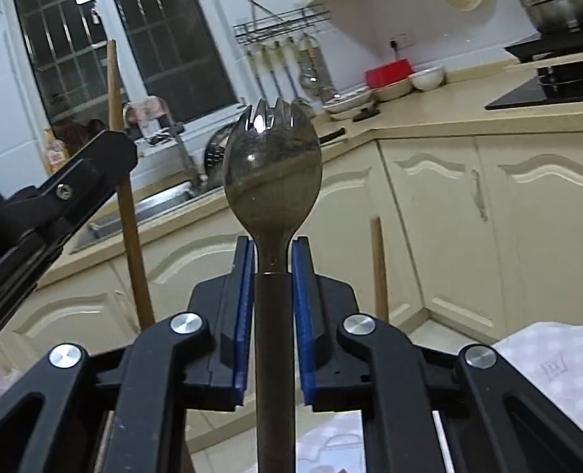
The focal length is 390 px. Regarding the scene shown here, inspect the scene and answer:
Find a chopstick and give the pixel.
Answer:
(378,268)

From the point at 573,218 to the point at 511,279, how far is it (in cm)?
30.1

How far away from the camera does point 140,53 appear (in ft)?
4.77

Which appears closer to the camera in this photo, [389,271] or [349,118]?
[389,271]

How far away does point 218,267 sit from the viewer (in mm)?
1080

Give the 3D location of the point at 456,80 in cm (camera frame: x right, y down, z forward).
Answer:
(69.0, -60.7, 142.9)

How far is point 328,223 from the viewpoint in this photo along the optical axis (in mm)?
1184

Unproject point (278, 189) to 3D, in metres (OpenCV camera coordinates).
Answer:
(-0.004, -0.014, 0.118)

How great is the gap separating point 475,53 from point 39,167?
5.819ft

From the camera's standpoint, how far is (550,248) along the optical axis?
766 mm

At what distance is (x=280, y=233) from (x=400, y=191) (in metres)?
1.15

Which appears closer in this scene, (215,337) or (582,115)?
(215,337)

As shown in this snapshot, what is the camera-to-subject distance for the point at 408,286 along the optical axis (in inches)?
53.79

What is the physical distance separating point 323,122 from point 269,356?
163.8 cm

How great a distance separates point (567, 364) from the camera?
0.881 ft

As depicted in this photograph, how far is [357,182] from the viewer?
1.19 metres

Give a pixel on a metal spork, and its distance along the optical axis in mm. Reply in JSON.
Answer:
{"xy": [272, 166], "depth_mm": 118}

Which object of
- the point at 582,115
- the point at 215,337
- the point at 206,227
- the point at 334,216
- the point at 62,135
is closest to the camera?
the point at 215,337

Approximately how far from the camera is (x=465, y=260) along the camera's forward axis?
3.561 feet
